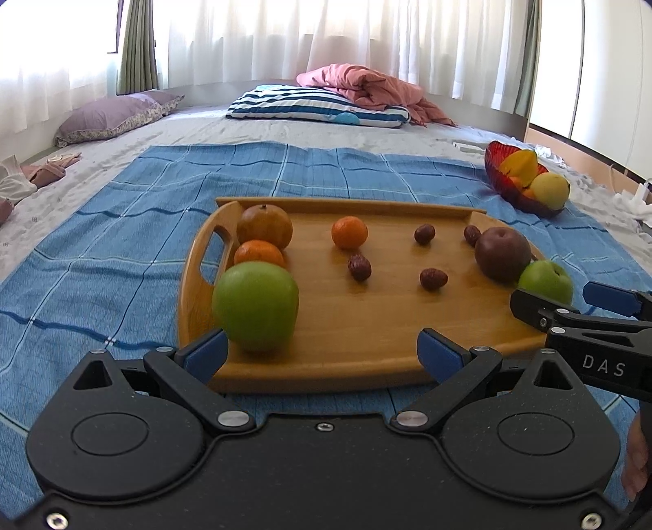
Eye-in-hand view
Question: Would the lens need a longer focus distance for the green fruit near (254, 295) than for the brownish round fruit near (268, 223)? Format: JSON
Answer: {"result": "no"}

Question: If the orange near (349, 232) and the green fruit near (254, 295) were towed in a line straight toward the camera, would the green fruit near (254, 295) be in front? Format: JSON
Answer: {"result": "yes"}

